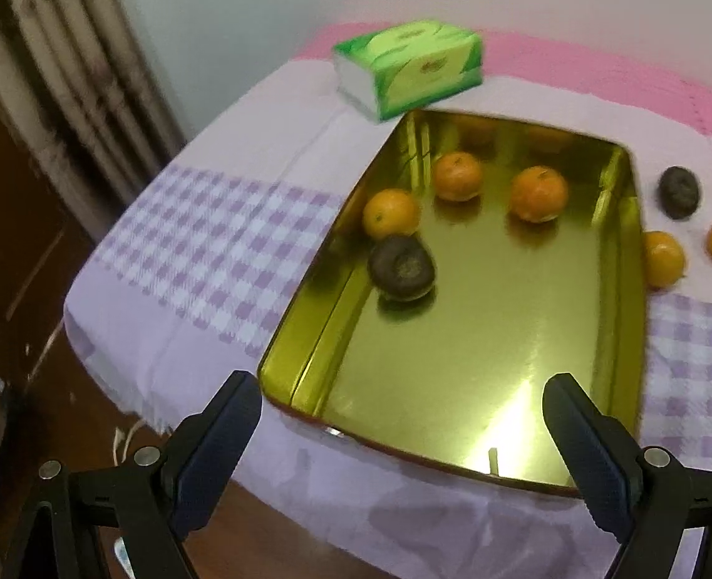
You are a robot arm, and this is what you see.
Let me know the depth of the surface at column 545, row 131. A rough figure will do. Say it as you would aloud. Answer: Twenty-four centimetres
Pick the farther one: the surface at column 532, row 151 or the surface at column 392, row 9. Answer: The surface at column 392, row 9
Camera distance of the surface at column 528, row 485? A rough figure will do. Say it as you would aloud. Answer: Thirteen centimetres
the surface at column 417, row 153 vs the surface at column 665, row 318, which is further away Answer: The surface at column 417, row 153
